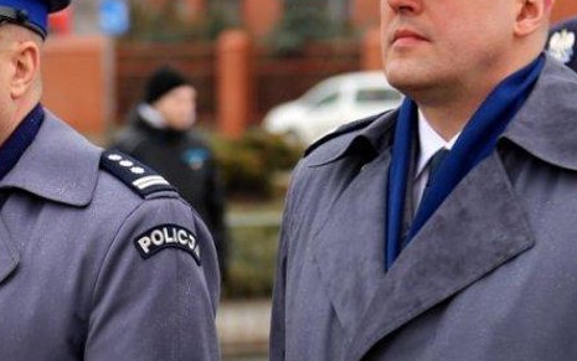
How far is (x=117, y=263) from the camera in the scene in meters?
3.54

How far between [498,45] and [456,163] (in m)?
0.23

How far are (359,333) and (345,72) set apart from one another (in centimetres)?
3609

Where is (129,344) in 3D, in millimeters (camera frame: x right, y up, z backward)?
(-321, -331, -3467)

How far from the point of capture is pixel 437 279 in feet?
9.72

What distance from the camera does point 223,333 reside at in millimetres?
12707

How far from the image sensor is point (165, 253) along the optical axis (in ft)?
11.7

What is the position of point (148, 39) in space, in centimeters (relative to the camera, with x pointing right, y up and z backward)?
(-345, 348, -4221)

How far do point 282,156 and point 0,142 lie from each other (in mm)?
19820

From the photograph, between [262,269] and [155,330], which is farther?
[262,269]

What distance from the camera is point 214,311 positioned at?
371cm

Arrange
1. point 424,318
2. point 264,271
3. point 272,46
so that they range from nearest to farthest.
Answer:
point 424,318
point 264,271
point 272,46

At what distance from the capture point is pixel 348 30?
43.8 meters

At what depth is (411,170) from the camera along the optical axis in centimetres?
321

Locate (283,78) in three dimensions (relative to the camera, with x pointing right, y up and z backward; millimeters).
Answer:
(-114, 2343, -39439)

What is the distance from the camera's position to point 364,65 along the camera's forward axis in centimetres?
3777

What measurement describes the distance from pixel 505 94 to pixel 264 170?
771 inches

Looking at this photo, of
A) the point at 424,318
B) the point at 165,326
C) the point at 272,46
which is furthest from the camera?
the point at 272,46

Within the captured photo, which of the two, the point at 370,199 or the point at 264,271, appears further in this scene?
the point at 264,271

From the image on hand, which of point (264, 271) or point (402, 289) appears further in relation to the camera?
point (264, 271)

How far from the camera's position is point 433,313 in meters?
2.97

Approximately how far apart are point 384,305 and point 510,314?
233 millimetres

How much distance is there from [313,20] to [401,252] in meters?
39.1
